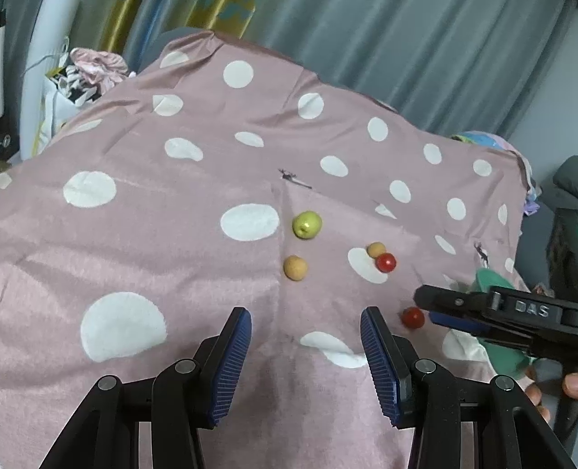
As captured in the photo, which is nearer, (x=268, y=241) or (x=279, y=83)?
(x=268, y=241)

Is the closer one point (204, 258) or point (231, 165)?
point (204, 258)

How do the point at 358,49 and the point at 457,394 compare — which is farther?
the point at 358,49

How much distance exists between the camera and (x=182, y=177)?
35.3cm

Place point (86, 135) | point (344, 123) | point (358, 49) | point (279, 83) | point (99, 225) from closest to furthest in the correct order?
1. point (99, 225)
2. point (86, 135)
3. point (279, 83)
4. point (344, 123)
5. point (358, 49)

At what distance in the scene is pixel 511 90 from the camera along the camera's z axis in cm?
104.1

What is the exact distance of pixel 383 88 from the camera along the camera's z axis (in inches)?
40.67

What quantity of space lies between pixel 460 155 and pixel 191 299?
0.88 metres

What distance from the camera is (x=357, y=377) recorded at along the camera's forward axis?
196 mm

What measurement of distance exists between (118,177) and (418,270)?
1.496 ft

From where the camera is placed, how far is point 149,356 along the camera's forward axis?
6.22 inches

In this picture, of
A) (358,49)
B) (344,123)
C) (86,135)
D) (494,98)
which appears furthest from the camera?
(494,98)

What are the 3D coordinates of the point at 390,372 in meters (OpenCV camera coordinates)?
(0.030, 0.042, 0.072)

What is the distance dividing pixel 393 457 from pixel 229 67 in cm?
72.1

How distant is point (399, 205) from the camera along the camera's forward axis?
64.7cm

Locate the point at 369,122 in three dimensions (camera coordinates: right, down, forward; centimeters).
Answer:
(21.3, -30.4, 68.0)

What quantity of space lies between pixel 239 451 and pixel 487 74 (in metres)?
1.69

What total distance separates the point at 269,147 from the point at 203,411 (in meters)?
0.58

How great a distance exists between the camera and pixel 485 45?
884 millimetres

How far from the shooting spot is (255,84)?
1.902ft

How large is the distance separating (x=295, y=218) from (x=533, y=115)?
1762 millimetres

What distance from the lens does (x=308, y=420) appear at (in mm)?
164

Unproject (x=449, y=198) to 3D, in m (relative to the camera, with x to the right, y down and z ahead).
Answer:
(0.471, -0.110, 0.715)
